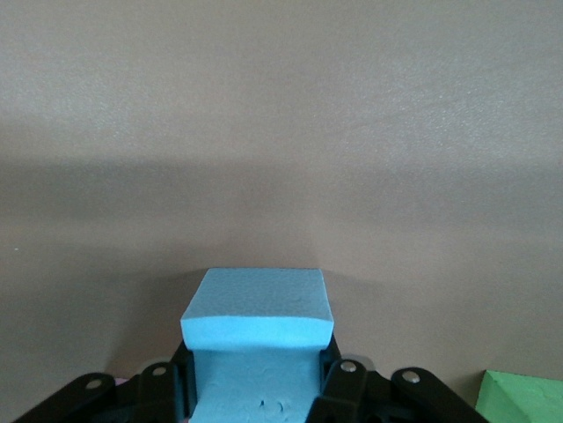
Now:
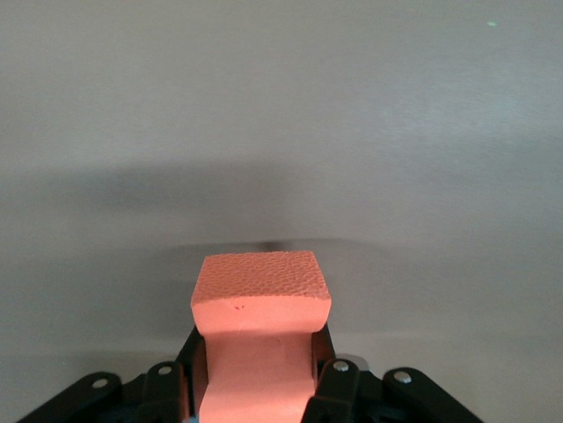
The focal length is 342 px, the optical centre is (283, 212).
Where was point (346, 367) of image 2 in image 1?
on the gripper
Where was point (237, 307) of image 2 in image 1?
moved
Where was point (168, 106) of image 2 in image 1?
out of view
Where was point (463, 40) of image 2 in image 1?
out of view
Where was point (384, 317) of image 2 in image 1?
[483, 208]
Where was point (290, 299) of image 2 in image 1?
moved
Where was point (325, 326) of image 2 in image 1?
on the gripper
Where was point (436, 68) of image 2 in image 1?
out of view
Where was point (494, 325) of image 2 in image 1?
out of view
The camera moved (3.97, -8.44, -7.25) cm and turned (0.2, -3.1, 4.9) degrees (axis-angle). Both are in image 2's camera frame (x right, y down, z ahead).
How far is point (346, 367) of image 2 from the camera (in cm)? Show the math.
Match in image 1: it moves with the camera, so can't triangulate
Estimated depth ≈ 11.4 cm
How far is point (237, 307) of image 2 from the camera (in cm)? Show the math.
Match in image 1: it moved, so can't triangulate
Estimated depth ≈ 13.2 cm
